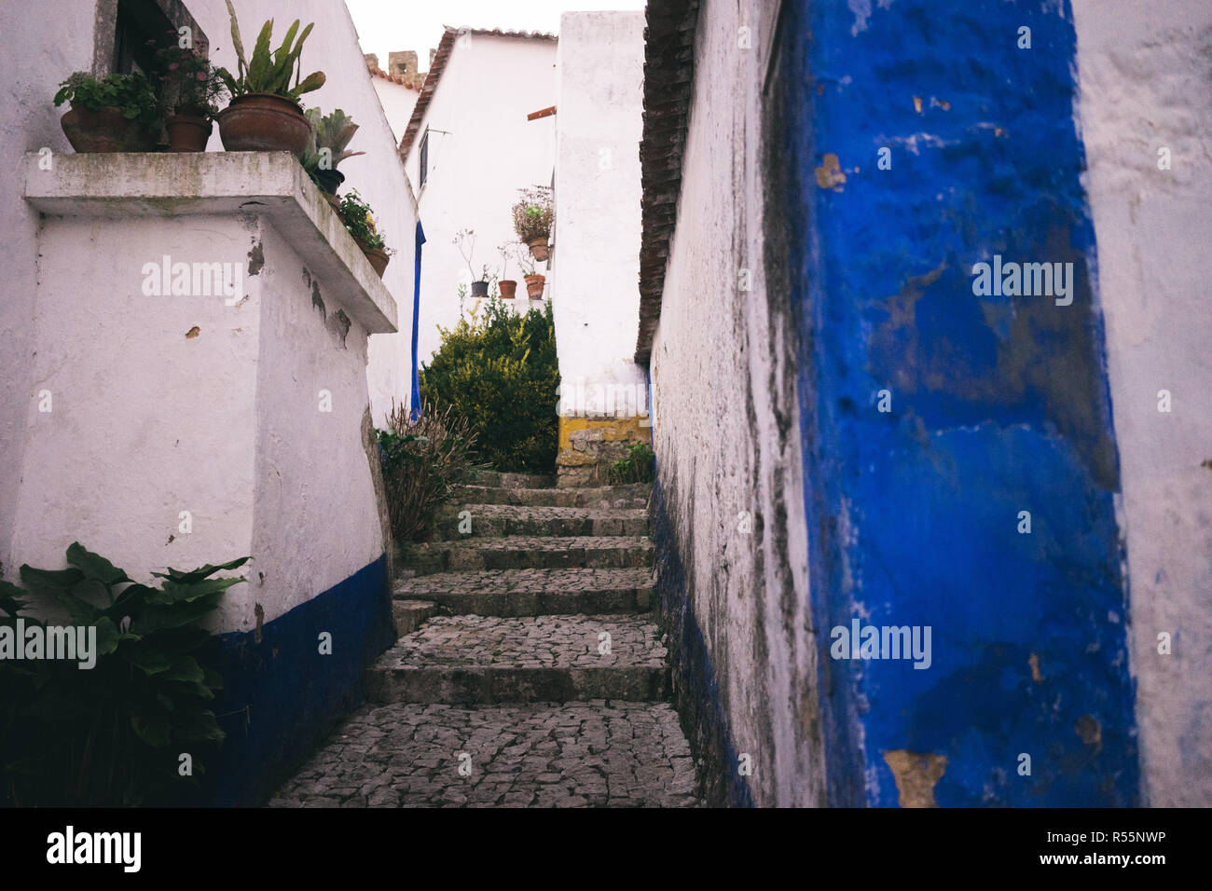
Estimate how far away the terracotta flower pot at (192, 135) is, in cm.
277.1
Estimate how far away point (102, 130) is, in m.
2.605
